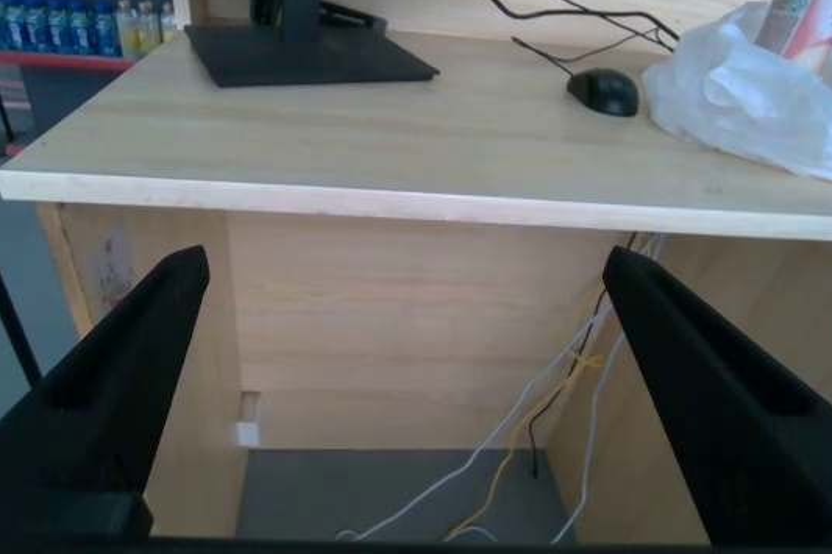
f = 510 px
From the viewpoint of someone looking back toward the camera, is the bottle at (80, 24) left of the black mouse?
No.

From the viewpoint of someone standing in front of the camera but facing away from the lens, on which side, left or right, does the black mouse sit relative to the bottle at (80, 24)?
Right.

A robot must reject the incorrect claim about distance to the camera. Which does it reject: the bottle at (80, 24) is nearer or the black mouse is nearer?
The bottle is nearer.

